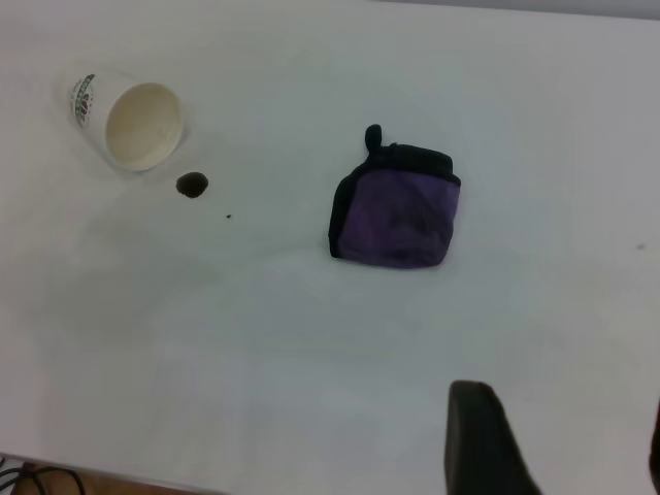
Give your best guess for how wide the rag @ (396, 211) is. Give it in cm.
approximately 11.2 centimeters
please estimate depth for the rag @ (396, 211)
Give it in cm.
approximately 56.0 centimeters
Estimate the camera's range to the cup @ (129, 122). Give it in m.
approximately 0.616 meters
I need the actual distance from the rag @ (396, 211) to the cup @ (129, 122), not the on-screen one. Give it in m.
approximately 0.276 meters
